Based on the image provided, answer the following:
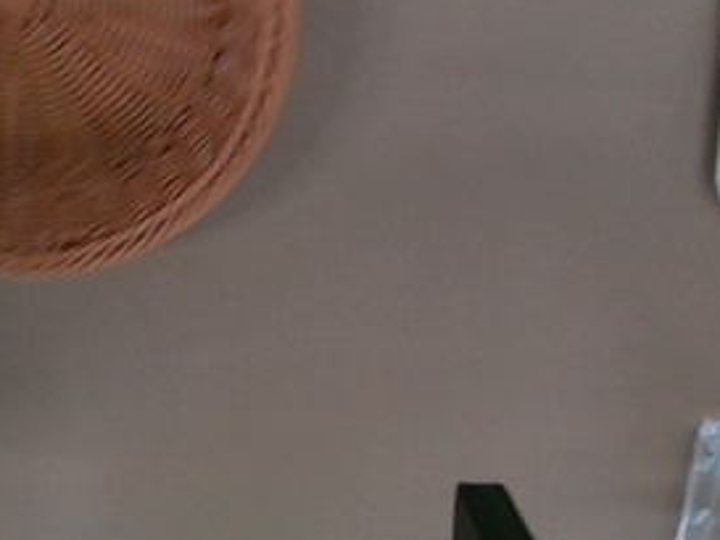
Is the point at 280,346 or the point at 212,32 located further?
the point at 280,346

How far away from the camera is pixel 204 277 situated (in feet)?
1.974

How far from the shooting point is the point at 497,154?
0.573m

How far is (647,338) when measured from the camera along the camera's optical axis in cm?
63.3

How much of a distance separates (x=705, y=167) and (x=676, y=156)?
0.70 inches

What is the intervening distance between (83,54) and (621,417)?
390 mm

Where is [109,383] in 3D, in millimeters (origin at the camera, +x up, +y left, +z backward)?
(-71, 157, -635)

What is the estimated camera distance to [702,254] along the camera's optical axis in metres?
0.608

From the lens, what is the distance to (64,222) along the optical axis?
0.542 meters

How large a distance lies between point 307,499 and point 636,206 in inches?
10.98

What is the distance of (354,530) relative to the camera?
2.281ft

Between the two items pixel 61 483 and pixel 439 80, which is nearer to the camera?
pixel 439 80

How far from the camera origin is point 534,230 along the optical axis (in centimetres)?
59.7

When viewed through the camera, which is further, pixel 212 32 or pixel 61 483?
pixel 61 483

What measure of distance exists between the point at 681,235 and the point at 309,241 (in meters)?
0.209

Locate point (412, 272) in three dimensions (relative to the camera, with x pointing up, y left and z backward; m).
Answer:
(-0.001, -0.029, -0.606)

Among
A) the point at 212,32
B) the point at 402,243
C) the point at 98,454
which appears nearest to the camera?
the point at 212,32

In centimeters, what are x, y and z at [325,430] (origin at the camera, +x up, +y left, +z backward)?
(-10.0, 2.3, -65.7)

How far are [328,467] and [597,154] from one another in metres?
0.260

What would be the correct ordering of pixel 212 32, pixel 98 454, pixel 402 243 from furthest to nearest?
pixel 98 454
pixel 402 243
pixel 212 32

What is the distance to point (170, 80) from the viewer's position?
52.9 centimetres

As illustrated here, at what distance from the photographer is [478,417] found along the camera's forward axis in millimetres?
656

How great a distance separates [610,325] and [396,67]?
0.205m
